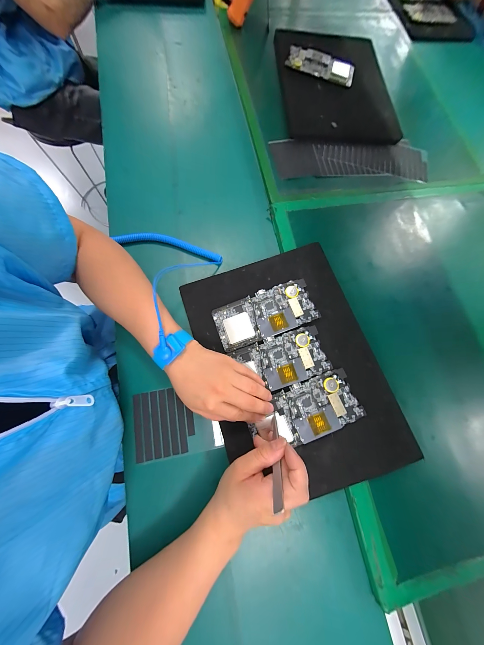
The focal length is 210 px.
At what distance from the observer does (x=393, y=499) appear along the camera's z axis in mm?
586

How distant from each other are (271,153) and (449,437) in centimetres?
86.4

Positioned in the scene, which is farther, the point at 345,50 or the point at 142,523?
the point at 345,50

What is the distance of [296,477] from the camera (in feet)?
0.64

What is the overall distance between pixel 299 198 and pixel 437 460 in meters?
0.78

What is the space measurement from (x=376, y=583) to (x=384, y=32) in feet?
3.48

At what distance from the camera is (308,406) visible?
0.30 metres

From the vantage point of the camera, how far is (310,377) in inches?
12.06

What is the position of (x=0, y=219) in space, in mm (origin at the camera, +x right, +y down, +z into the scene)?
(-217, -91, 190)

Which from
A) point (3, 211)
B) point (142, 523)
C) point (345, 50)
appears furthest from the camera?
point (345, 50)

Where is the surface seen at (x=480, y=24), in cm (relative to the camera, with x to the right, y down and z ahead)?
(60.8, -76.0, 55.8)

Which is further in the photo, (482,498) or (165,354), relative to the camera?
(482,498)

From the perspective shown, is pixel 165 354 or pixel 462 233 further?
pixel 462 233

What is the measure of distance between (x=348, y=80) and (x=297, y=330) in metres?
0.56

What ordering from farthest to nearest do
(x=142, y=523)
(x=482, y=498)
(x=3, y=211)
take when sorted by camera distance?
(x=482, y=498), (x=142, y=523), (x=3, y=211)

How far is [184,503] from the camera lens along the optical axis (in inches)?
10.53

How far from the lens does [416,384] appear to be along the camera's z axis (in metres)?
0.65

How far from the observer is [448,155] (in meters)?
0.78

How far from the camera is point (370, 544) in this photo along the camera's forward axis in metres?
0.27

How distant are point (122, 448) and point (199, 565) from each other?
167 mm

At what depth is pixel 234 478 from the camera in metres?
0.22

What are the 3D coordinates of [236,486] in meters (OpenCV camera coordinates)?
(-0.007, 0.169, 0.215)

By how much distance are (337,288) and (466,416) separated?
0.62 meters
